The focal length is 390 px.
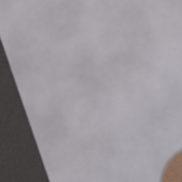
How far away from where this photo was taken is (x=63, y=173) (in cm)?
45.1

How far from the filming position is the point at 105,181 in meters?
0.432

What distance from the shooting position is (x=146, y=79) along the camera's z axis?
17.11 inches

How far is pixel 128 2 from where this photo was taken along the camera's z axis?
45.8cm

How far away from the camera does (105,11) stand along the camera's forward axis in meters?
0.467

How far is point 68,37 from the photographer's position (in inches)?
18.85
